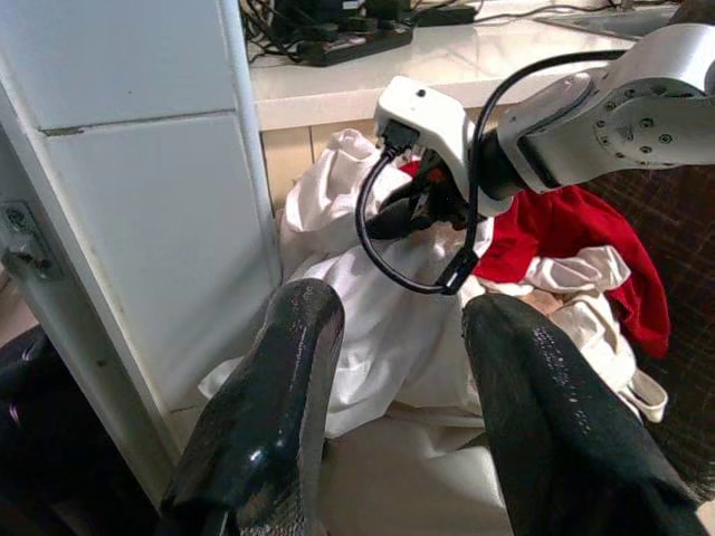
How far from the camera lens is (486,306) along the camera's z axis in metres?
0.094

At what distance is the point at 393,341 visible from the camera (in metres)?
0.326

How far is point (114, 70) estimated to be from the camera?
0.265 metres

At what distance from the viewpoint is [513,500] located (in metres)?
0.073

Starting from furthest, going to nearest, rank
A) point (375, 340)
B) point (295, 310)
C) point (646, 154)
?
point (375, 340), point (646, 154), point (295, 310)

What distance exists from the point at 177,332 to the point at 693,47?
0.390 metres

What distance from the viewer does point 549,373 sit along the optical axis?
0.067 metres

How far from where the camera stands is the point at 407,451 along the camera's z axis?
333 millimetres

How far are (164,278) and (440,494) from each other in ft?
0.876

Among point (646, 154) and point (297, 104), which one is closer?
point (646, 154)

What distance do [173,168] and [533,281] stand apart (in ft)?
1.017

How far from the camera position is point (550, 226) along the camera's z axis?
42.7 centimetres

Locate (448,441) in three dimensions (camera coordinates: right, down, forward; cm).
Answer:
(6.3, 12.6, 33.1)

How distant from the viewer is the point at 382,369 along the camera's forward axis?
31.7 cm

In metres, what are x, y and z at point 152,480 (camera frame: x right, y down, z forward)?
(-0.223, 0.225, 0.480)

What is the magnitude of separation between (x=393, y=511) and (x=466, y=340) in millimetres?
315

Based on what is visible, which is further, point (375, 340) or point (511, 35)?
point (511, 35)

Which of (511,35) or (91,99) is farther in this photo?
(511,35)

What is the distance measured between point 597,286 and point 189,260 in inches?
13.50

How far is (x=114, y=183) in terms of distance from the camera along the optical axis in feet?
0.993

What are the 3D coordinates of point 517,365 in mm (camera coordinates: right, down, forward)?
(25, 16, 73)

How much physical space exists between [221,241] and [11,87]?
6.14 inches

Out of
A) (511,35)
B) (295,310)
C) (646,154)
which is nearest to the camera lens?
(295,310)
